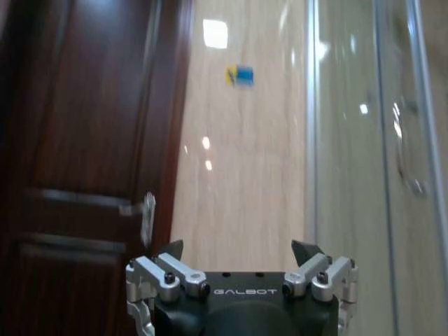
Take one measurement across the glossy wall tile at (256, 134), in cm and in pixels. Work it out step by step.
Real size ≈ 51.8 cm
Opposite edges: (182, 133), (305, 135)
Apparent size = √((305 - 182)² + (135 - 133)²) = 123 px
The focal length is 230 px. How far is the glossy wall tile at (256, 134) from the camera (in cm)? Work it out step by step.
Depth = focal length × real size / apparent size = 230 × 51.8 / 123 = 96.9 cm
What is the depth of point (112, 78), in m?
1.060
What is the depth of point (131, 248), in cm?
93.3
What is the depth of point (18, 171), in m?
0.955
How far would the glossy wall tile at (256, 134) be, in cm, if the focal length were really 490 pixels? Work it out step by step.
Depth = focal length × real size / apparent size = 490 × 51.8 / 123 = 206.4 cm
